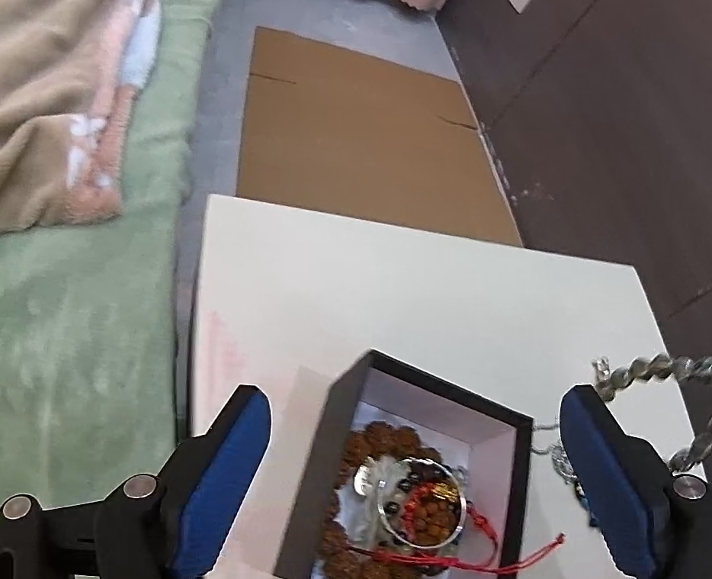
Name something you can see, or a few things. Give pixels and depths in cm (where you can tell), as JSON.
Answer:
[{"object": "open black box", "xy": [409, 487], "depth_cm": 22.5}, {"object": "chunky grey bead bracelet", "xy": [668, 373]}, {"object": "white counter", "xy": [409, 285], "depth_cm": 33.0}]

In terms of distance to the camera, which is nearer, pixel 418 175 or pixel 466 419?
pixel 466 419

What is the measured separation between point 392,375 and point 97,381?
15.7 centimetres

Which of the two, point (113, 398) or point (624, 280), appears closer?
point (113, 398)

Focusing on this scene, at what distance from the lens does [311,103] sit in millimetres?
1077

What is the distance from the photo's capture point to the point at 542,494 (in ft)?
0.929

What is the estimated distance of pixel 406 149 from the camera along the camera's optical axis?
44.19 inches

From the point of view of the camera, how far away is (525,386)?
1.068ft

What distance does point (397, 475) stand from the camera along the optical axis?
0.756 feet

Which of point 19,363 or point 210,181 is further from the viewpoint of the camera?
point 210,181

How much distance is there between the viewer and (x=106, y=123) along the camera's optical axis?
282mm

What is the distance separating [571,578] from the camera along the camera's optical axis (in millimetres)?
253

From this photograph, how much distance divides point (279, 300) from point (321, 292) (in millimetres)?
29

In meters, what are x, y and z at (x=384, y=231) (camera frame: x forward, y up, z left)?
(0.346, 0.043, -0.021)

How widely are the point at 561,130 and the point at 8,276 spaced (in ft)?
3.651

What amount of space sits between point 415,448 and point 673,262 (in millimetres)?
732

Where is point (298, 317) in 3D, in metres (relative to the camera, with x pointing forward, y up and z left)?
(0.284, -0.017, 0.035)

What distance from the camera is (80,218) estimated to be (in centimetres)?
24.8
